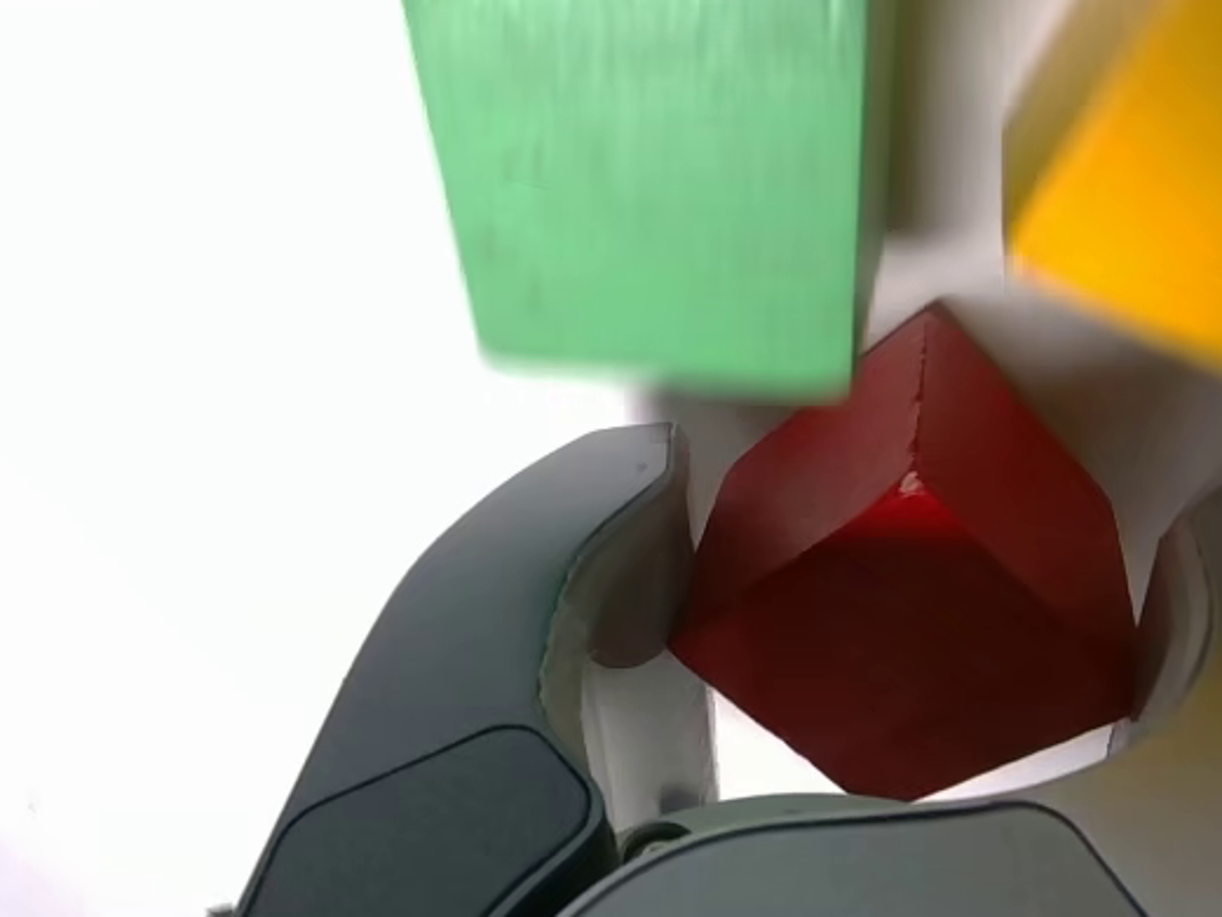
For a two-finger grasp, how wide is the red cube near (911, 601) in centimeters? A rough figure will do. ~5 centimetres.
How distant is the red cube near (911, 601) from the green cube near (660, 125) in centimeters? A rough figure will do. ~5 centimetres.
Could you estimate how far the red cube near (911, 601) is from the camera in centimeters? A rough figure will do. ~10 centimetres.
